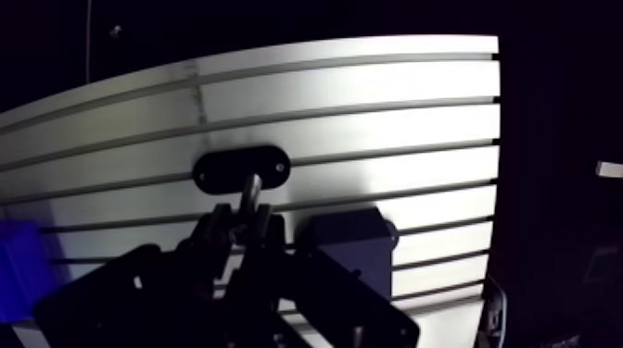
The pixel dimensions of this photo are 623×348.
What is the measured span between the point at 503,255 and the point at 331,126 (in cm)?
161.1

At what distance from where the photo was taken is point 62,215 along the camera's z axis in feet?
1.27

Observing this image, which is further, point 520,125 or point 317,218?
point 520,125

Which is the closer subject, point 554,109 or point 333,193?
point 333,193

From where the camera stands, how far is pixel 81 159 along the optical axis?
14.26 inches

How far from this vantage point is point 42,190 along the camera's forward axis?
37.2 cm

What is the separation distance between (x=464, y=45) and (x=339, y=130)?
0.17 m

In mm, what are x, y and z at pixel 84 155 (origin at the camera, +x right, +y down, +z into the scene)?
(-264, -34, 360)

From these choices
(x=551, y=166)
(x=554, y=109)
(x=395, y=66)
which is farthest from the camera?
(x=551, y=166)

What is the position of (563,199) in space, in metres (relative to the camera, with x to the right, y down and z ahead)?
(1.335, 0.083, 1.507)

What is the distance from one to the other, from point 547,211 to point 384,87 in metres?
1.66

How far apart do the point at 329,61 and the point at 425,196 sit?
7.31 inches

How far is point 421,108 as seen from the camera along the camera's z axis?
361 mm

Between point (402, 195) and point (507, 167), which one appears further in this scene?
point (507, 167)

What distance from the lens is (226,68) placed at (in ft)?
1.11

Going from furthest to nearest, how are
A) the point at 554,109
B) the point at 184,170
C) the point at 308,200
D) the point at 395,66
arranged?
the point at 554,109 → the point at 308,200 → the point at 184,170 → the point at 395,66

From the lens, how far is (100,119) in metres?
0.35

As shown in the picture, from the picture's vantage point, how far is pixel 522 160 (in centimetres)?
141.3

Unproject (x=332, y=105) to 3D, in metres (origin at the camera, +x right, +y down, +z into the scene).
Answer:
(0.025, -0.080, 0.355)

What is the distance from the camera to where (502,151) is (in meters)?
1.39

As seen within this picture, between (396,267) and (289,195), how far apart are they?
0.545 feet

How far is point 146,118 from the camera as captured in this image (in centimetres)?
35.1

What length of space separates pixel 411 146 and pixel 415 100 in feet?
0.17
